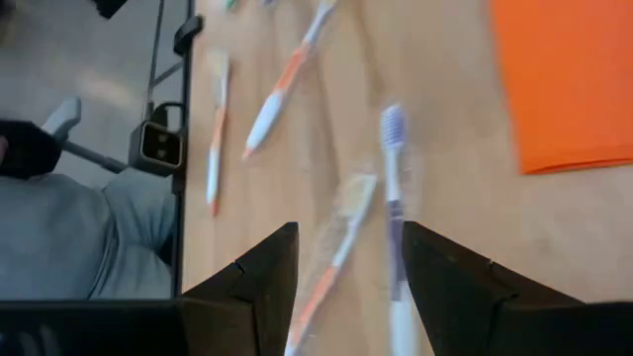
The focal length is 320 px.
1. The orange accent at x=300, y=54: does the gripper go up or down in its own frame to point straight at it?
Shift up.
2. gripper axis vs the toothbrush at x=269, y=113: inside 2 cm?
no
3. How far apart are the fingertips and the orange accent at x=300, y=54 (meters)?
About 0.229 m from the orange accent at x=300, y=54.
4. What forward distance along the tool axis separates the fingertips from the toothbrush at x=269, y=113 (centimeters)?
Roughly 19.6 cm.
